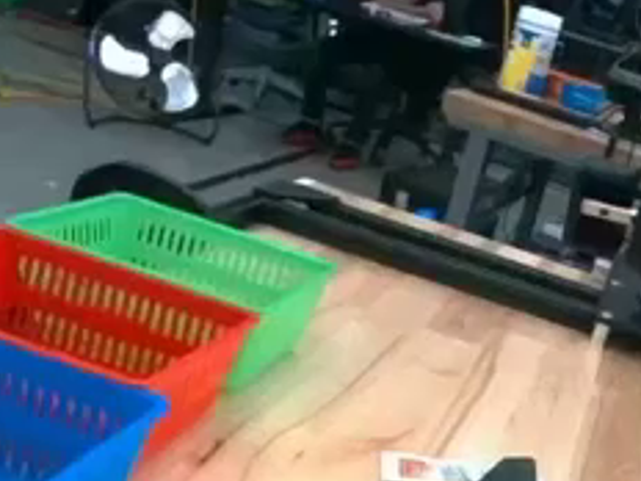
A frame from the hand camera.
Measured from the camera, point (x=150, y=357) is 497mm away.
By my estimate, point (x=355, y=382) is 552mm from the camera.
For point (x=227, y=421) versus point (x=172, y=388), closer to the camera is point (x=172, y=388).
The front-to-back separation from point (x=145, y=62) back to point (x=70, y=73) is 876mm.
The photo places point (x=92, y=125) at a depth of 4299mm.
